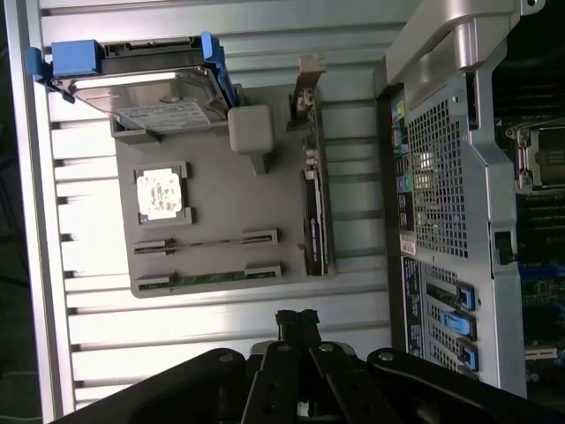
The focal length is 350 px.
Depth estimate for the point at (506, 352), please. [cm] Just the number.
20.4
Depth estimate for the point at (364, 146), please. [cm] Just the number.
36.9
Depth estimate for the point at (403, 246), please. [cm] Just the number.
34.9
